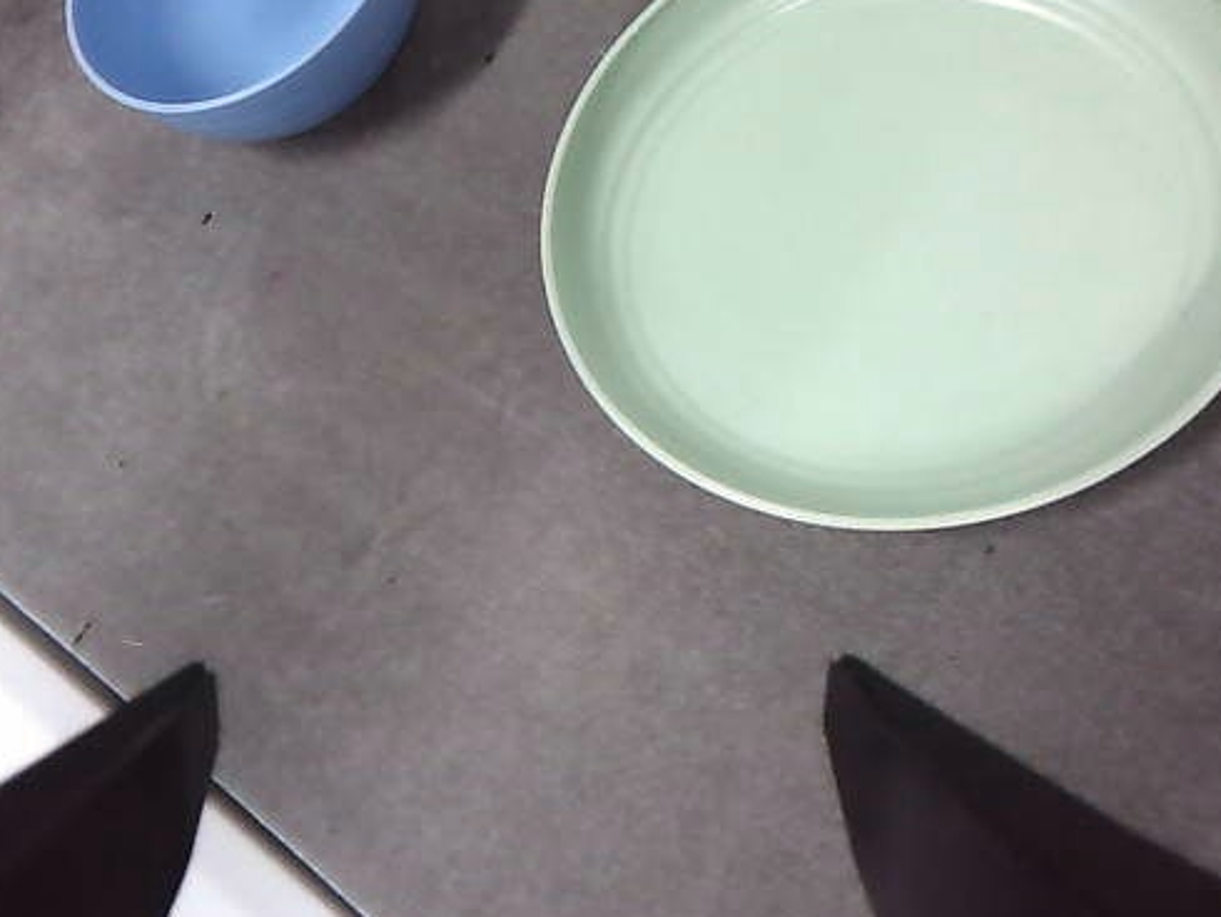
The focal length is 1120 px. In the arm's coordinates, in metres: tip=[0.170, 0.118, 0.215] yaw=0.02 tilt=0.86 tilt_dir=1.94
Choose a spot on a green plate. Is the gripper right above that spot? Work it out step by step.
Green plate: pixel (918, 195)
Where the gripper would land: (795, 834)
Gap right in the picture ≈ 0.053 m
Gap up in the picture ≈ 0.177 m
Picture right, in the arm's axes = (cos(yaw), sin(yaw)) = (cos(0.02), sin(0.02)) = (1.000, 0.020)
Picture up, in the arm's axes = (-sin(yaw), cos(yaw)) = (-0.020, 1.000)
Move = gap right × picture right + gap up × picture up = 0.053 × (1.000, 0.020) + 0.177 × (-0.020, 1.000) = (0.049, 0.178) m
New position = tip + move = (0.170, 0.118) + (0.049, 0.178) = (0.219, 0.296) m
Length of the move = √(0.049² + 0.178²) = 0.185 m
Lined up (within 0.02 m)? 0.185 ≥ 0.02, so no
